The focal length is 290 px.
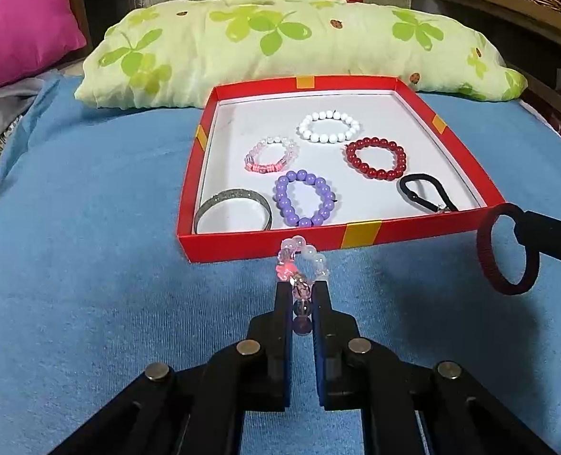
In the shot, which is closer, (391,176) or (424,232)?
(424,232)

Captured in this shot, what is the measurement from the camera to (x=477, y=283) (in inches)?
7.25

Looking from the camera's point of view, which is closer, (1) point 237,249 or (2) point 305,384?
(2) point 305,384

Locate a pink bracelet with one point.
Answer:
(270, 154)

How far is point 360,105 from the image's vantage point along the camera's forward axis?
35.5 centimetres

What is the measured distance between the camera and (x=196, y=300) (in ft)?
0.64

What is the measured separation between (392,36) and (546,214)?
32.8 cm

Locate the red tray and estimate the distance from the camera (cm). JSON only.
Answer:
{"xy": [249, 247], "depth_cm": 20.2}

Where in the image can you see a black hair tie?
[423,190]

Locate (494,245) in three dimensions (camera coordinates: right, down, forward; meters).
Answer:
(0.186, 0.018, 0.206)

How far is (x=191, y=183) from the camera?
0.797 ft

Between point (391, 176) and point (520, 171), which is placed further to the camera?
point (520, 171)

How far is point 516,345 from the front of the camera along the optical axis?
14.8 cm

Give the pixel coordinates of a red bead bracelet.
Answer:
[375,158]

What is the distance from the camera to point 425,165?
0.888 ft

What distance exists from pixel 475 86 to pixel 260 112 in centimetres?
37.5

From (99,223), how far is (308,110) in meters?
0.28

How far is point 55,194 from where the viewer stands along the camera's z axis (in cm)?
28.2

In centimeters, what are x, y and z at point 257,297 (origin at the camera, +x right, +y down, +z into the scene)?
(-1.6, 4.8, 19.4)

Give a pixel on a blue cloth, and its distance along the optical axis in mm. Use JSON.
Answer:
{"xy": [59, 269], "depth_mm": 211}

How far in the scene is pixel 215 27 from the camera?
34.6 cm

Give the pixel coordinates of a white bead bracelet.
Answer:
(328, 127)

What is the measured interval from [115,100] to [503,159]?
0.56 meters
